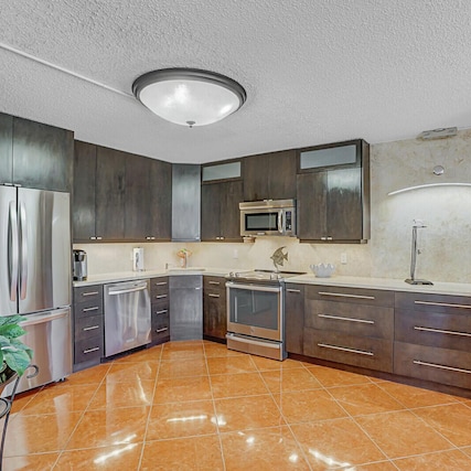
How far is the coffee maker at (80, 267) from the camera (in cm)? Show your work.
Opposite edges: (79, 249), (80, 281)
True span ~ 35.2 cm
Span in pixels = sqrt((80 - 79)**2 + (281 - 249)**2) = 32 px
Focal length ~ 340 px
Depth = focal length * true span / span in pixels = 340 * 35.2 / 32 = 374.0 cm
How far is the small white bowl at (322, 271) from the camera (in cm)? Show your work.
Opposite edges: (310, 268), (335, 268)
True span ~ 28.9 cm
Span in pixels = 335 - 310 = 25 px
Depth = focal length * true span / span in pixels = 340 * 28.9 / 25 = 393.0 cm
